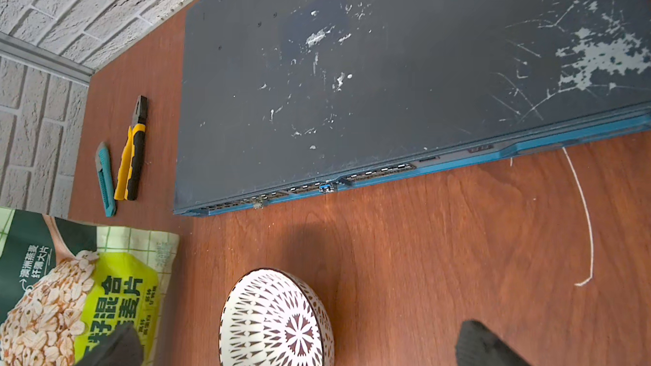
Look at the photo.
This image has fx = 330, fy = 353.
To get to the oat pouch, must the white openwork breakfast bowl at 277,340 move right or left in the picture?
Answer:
left
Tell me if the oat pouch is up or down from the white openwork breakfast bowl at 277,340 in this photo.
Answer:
up
